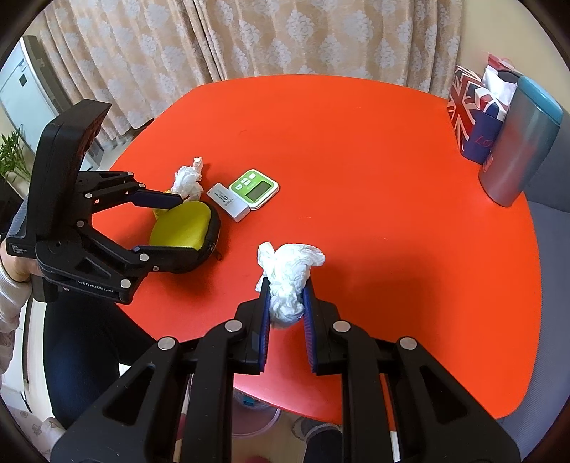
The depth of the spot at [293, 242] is 195 millimeters.
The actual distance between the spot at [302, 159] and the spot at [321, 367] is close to 225 millimeters.
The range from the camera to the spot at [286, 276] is 109 millimeters.
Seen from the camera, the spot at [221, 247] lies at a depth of 204 millimeters.
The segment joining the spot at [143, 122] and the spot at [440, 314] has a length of 1861 millimeters.
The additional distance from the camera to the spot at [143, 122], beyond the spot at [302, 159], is 1005 millimeters.
